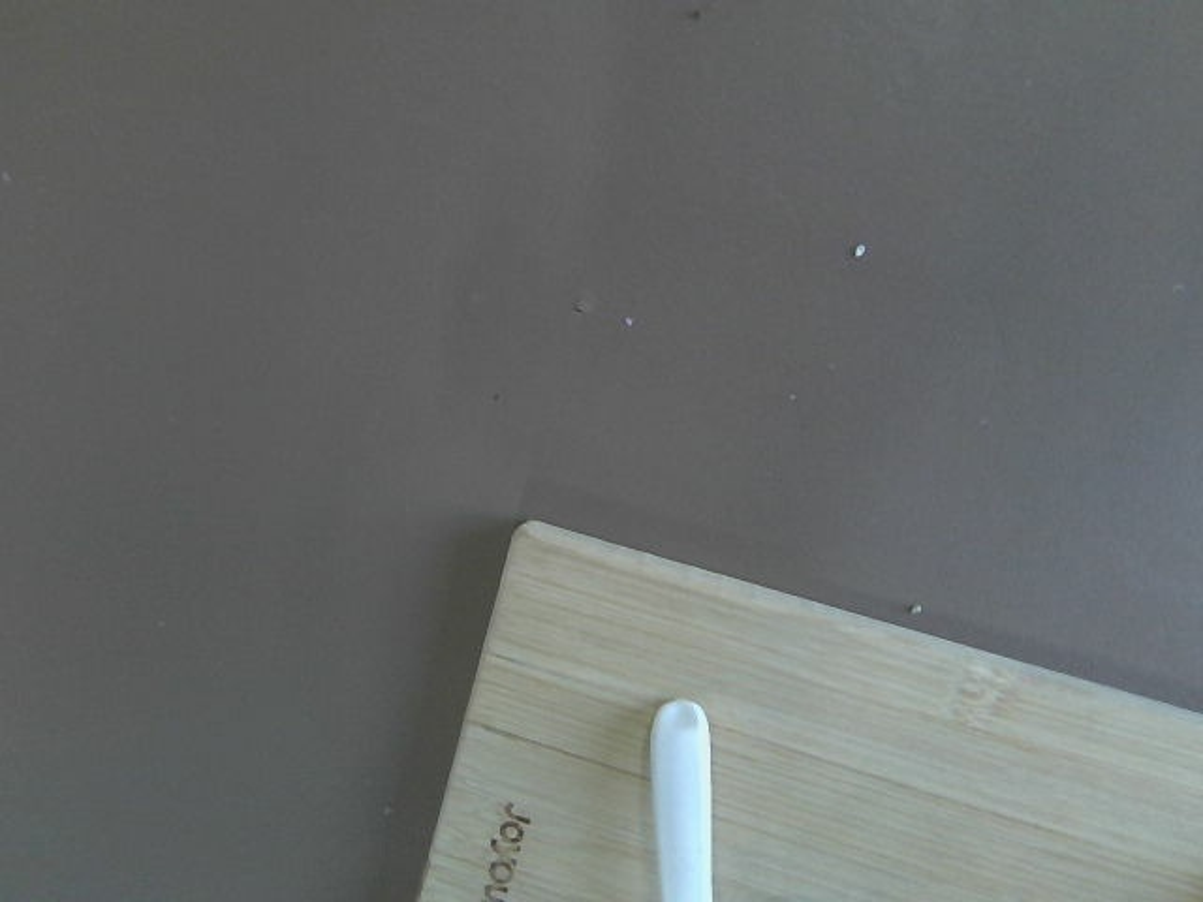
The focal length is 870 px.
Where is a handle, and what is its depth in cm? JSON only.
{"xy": [679, 731], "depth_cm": 25.2}
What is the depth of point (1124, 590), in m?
0.257
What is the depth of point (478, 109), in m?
0.274
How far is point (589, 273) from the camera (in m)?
0.273
